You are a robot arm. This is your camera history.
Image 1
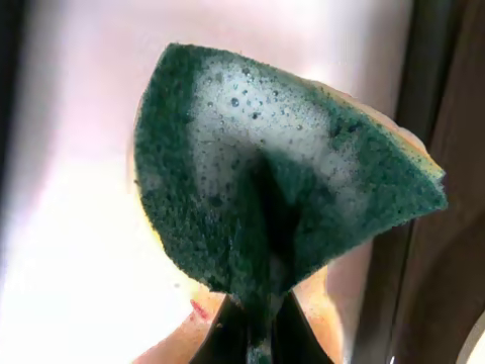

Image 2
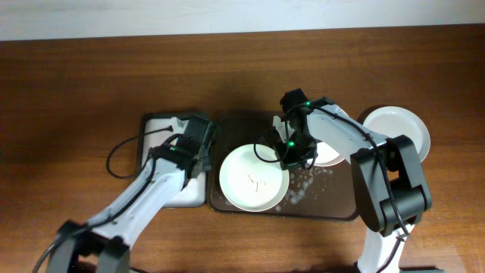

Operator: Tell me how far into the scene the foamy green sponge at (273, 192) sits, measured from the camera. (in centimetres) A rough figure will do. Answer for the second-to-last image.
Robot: Roughly 9 centimeters.
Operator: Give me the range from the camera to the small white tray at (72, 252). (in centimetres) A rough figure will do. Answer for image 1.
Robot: 17 centimeters.
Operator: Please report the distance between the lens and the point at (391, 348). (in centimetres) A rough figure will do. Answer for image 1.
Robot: The depth is 15 centimeters.
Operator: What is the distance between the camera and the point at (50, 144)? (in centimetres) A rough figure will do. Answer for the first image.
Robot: Looks like 17 centimeters.
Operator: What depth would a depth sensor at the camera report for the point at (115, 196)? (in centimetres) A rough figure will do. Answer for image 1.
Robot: Its depth is about 16 centimeters.
